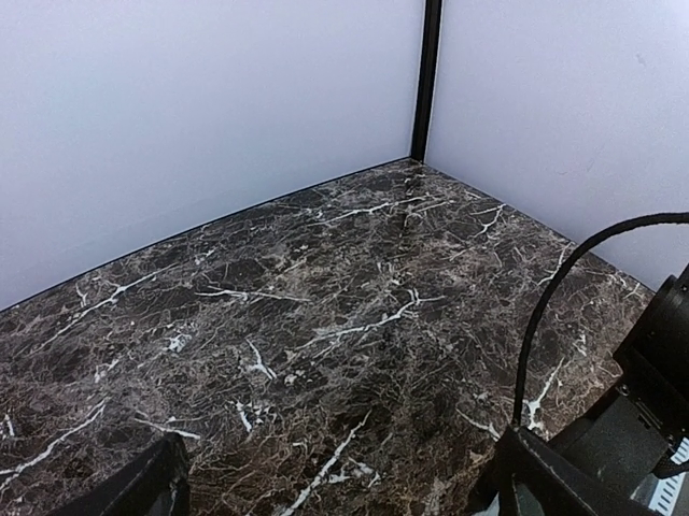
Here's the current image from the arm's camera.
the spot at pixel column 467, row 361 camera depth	42.9 centimetres
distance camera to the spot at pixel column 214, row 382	39.8 centimetres
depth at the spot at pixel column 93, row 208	52.9 centimetres
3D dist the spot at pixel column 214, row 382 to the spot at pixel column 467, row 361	30.7 centimetres
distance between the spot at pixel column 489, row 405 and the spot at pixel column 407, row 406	9.8 centimetres
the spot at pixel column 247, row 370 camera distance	41.4 centimetres
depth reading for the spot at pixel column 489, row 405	37.7 centimetres
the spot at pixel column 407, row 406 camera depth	38.0 centimetres
